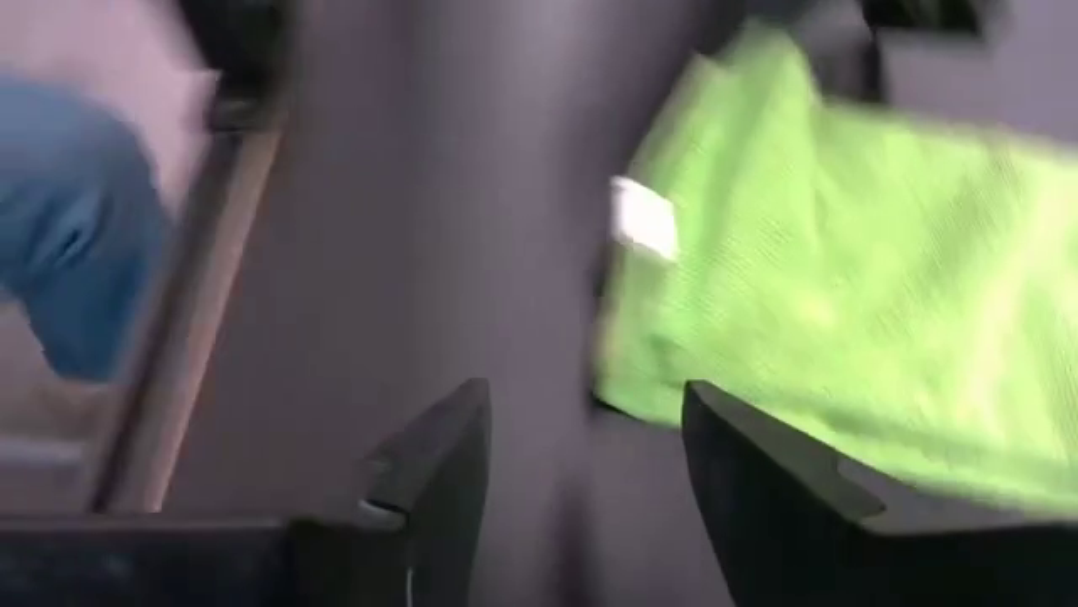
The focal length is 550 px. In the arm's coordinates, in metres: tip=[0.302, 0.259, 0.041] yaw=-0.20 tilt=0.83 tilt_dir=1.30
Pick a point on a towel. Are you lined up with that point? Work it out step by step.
Towel: at (844, 289)
Spot straight below the gripper: (563, 453)
Offset right in the image ≈ 0.095 m
Offset up in the image ≈ 0.055 m
Image right, in the arm's axes = (cos(yaw), sin(yaw)) = (cos(-0.20), sin(-0.20)) = (0.980, -0.199)
Image up, in the arm's axes = (-sin(yaw), cos(yaw)) = (0.199, 0.980)
Move = offset right × image right + offset up × image up = 0.095 × (0.980, -0.199) + 0.055 × (0.199, 0.980) = (0.104, 0.035) m
Goal = tip + move = (0.302, 0.259) + (0.104, 0.035) = (0.406, 0.294) m
Length of the move = √(0.104² + 0.035²) = 0.110 m
Lined up (within 0.02 m)? 0.110 ≥ 0.02, so no
